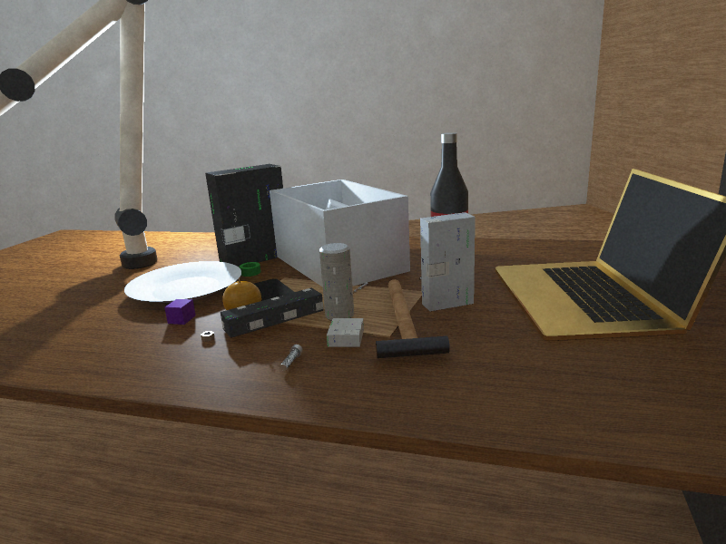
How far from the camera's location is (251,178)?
4.005 feet

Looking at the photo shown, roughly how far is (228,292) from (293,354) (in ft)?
0.714

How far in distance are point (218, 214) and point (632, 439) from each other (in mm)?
955

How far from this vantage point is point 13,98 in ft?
3.567

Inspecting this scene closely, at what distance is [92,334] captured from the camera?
94.4 cm

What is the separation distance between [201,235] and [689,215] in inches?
49.35

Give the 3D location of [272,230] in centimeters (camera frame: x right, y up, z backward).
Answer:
(-22.4, 10.3, -128.6)

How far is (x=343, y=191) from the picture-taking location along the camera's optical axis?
1339 mm

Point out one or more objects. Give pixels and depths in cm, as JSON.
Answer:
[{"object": "box", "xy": [244, 212], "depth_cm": 123.1}, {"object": "plate", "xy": [182, 281], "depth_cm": 117.4}, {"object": "bolt", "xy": [291, 356], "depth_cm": 79.2}]

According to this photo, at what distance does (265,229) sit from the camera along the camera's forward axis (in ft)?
4.180

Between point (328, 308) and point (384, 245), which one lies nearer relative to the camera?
point (328, 308)

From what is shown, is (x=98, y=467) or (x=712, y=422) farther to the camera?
(x=98, y=467)

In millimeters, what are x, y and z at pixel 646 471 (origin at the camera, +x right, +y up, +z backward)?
(302, -212, -552)

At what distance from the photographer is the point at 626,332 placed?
812mm

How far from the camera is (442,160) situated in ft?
3.343

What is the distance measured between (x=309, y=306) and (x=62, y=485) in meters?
1.116

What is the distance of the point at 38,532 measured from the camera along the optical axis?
1354 millimetres
